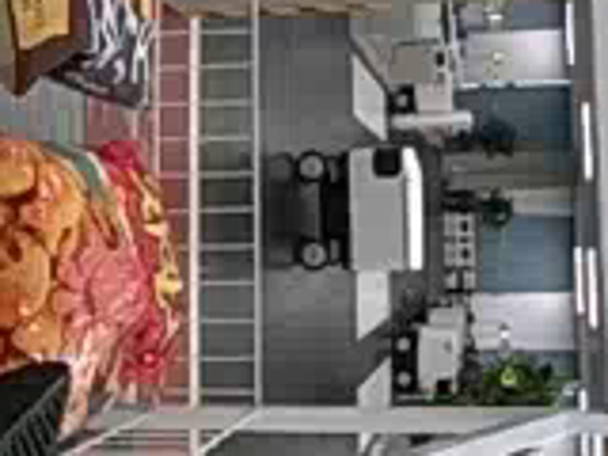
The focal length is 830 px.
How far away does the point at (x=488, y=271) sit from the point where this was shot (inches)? 302.2
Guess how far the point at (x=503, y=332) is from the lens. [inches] 300.0
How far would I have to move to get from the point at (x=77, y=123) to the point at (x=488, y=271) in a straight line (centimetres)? 743.4
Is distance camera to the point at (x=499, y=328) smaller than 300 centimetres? no
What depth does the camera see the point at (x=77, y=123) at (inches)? 19.5
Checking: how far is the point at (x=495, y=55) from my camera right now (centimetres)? 676.9
